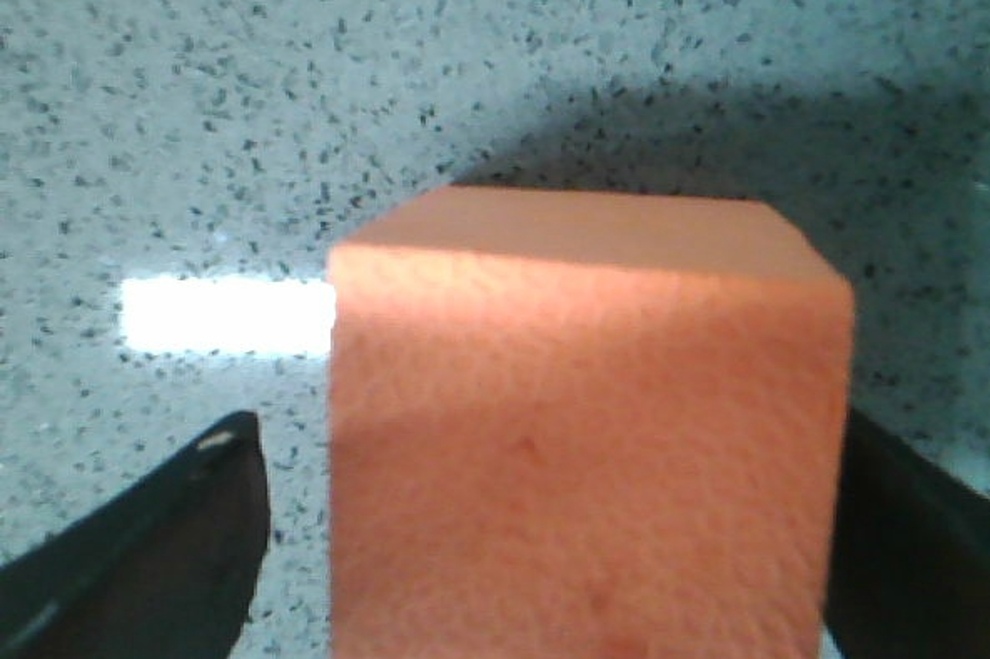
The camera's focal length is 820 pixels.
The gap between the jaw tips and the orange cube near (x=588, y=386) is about 26 millimeters.
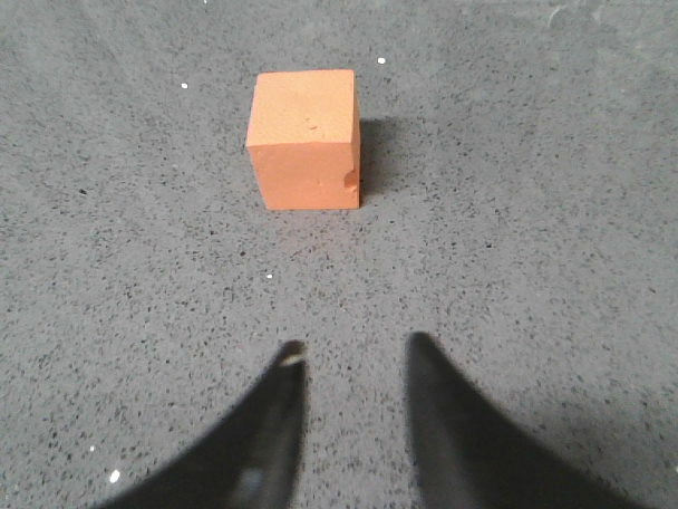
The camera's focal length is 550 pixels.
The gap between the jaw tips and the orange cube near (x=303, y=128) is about 211 millimeters.
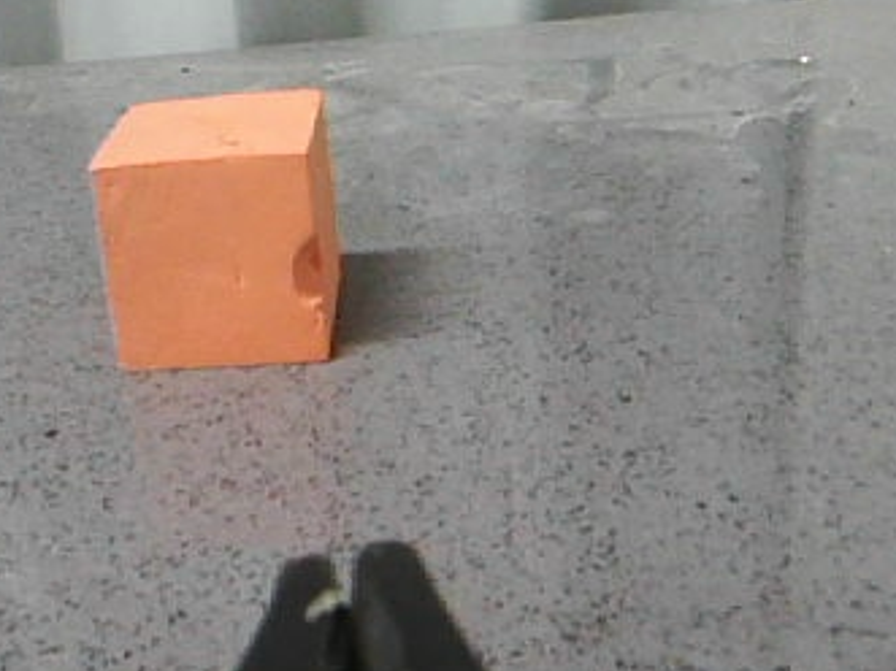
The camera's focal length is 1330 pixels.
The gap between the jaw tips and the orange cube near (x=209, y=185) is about 247 millimeters.
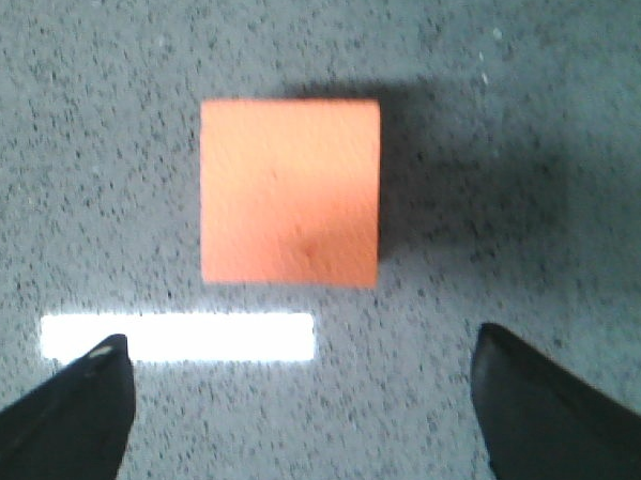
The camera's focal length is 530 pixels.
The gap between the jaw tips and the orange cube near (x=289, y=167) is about 79 millimeters.
